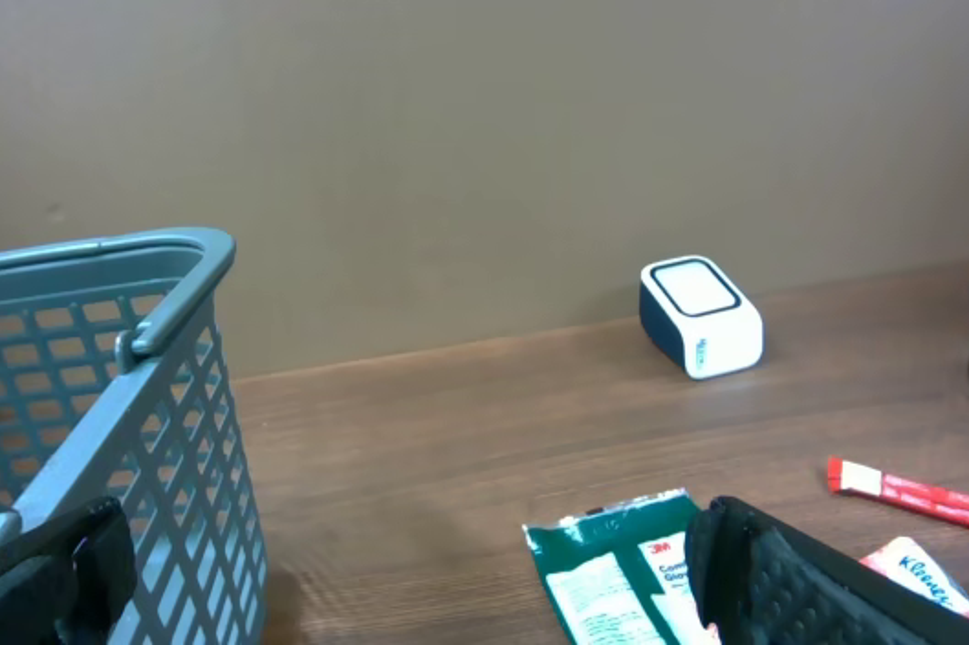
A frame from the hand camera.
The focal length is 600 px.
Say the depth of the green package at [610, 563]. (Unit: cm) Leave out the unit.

42.3

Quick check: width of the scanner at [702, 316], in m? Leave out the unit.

0.103

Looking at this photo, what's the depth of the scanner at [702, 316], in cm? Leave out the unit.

61.1

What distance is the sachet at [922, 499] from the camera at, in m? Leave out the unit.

0.435

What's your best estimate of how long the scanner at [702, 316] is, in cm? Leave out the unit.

14.9

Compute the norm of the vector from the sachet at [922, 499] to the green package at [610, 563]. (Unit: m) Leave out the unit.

0.239

